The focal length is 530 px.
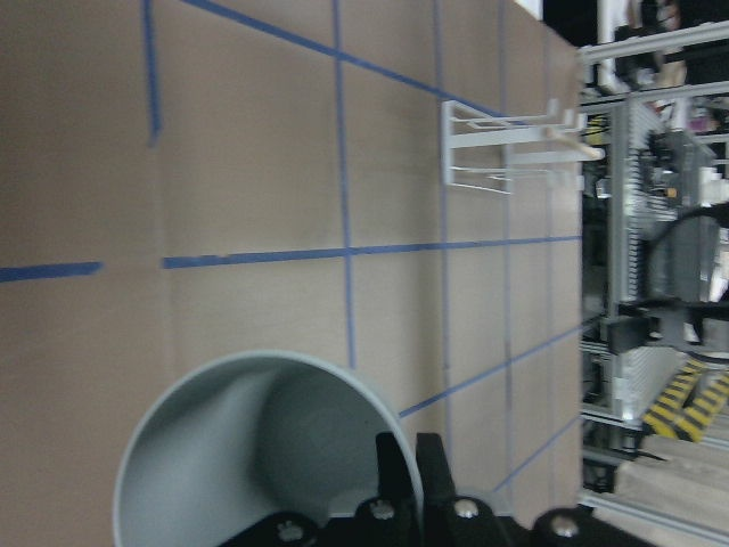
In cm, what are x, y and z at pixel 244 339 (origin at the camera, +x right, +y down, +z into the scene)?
(-10.5, 5.4, 45.1)

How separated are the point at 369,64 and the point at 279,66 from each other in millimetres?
93

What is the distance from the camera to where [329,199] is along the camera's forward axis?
1.578 feet

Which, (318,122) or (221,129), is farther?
(318,122)

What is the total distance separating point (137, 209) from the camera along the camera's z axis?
0.392m

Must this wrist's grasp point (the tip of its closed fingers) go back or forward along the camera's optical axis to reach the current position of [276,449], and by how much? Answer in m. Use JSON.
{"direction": "forward", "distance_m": 0.036}

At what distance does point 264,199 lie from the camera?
17.55 inches

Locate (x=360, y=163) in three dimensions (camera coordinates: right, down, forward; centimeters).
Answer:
(-0.7, -10.5, 49.5)

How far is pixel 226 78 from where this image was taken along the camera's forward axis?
0.417 meters

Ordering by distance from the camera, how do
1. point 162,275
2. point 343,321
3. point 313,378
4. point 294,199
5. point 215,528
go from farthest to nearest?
point 343,321 → point 294,199 → point 162,275 → point 313,378 → point 215,528

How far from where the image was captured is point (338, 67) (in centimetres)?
47.3

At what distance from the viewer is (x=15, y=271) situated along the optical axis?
0.355m

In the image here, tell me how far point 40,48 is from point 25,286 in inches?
6.26

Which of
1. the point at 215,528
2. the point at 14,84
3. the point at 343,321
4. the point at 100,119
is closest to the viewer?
the point at 215,528

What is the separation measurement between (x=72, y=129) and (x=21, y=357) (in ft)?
0.529

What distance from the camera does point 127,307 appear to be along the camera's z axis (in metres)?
0.397

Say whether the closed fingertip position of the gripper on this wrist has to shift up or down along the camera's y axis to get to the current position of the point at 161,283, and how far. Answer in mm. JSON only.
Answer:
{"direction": "up", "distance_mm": 52}

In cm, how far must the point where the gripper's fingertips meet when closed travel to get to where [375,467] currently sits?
3.6

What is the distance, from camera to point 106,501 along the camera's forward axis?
0.406 m

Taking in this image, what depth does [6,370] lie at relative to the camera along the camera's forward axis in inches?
14.17

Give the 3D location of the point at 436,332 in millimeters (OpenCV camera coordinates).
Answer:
(75, 62, 575)

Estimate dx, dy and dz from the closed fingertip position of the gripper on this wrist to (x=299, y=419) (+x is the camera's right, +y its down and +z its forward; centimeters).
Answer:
(-3.8, -0.4, 3.7)

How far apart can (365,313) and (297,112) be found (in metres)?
0.197

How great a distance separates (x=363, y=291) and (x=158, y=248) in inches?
7.63

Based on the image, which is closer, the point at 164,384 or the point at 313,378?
the point at 313,378

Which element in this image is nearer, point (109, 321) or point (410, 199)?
point (109, 321)

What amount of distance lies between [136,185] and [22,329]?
127mm
